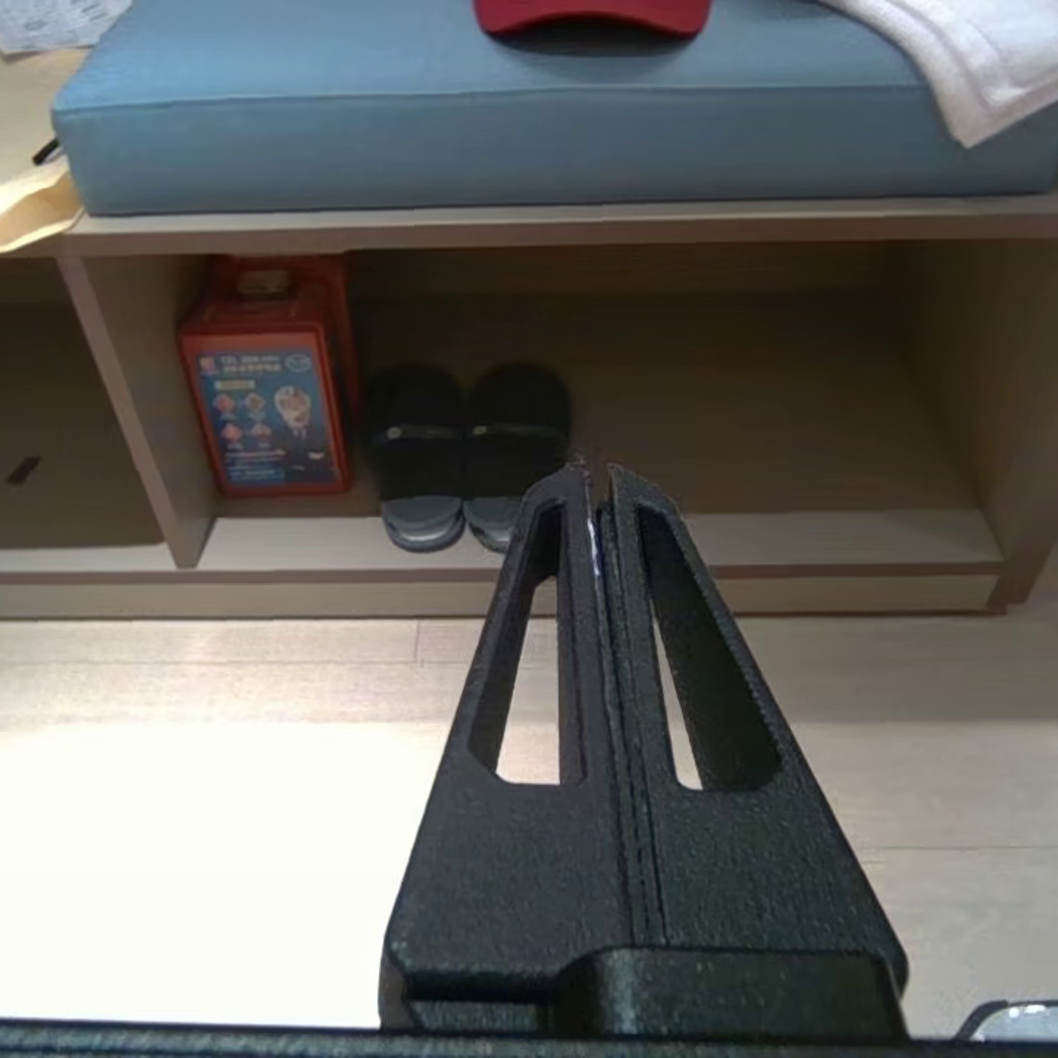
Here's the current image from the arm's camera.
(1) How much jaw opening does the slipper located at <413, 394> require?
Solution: I'd estimate 0.095 meters.
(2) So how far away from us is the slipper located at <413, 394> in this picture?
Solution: I'd say 1.058 meters.
